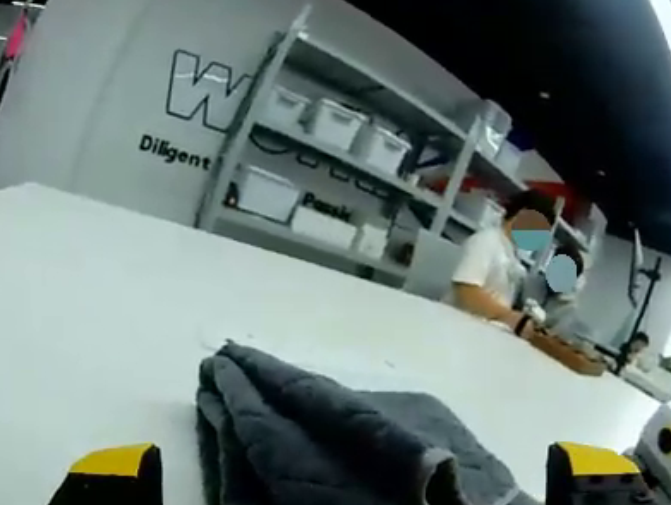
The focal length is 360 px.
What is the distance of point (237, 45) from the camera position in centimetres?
225.2

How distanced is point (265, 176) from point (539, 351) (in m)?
1.79

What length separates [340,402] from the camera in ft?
0.52

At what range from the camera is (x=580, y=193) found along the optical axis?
4.47m

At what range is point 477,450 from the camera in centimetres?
26.1

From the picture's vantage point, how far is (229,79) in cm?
230.7

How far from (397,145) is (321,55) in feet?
2.50

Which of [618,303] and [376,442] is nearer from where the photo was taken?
[376,442]

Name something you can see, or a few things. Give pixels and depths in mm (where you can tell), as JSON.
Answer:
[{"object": "folded grey towel", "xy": [349, 485], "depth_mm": 122}, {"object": "white counter", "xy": [0, 344]}]

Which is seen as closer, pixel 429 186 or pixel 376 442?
pixel 376 442

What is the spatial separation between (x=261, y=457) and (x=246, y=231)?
2.55 m

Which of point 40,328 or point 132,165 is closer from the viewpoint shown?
point 40,328

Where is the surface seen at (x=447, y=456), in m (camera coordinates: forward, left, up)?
(0.124, -0.044, -0.081)

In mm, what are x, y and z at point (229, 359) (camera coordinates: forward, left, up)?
(217, 68, -66)

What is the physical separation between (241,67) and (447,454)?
106.40 inches

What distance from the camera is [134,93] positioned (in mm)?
2022

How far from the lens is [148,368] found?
256 mm

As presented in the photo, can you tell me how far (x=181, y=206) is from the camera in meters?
2.40
